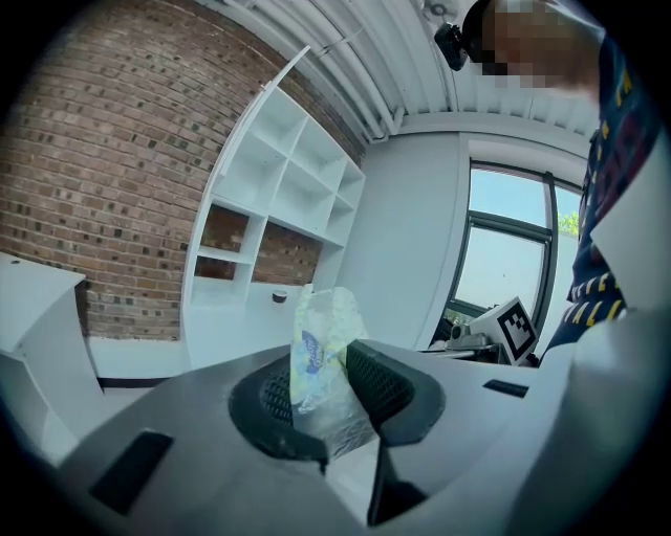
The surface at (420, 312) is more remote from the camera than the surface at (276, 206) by 160 millimetres.
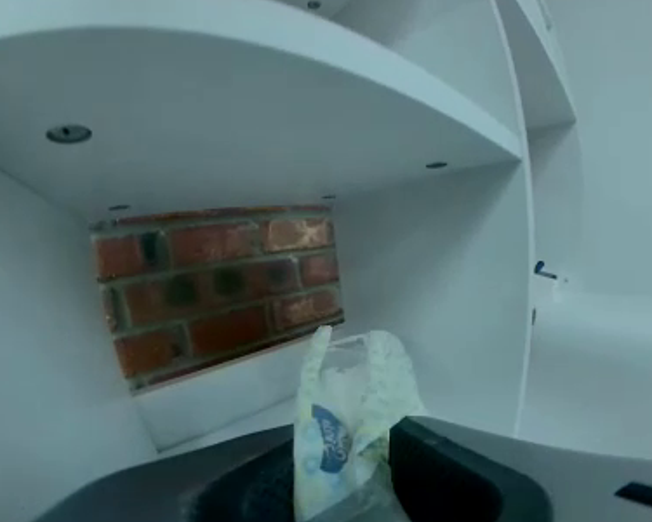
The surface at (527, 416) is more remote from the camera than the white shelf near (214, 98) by 126 millimetres.
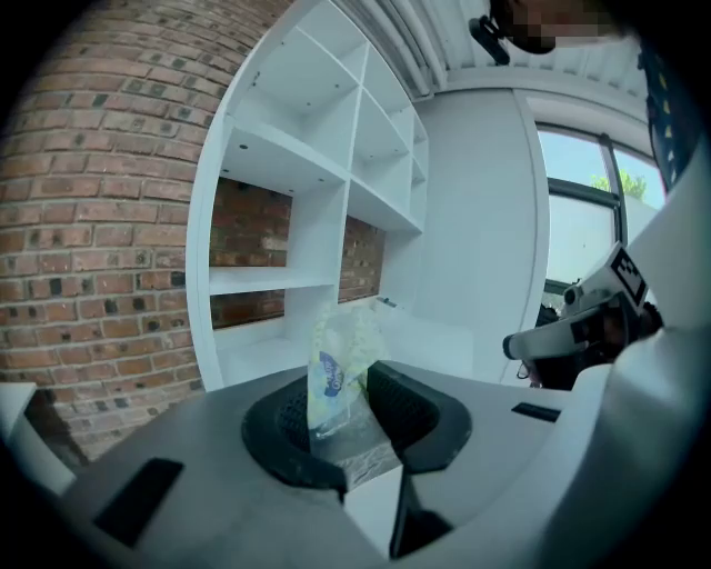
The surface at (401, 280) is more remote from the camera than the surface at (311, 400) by 939 millimetres.
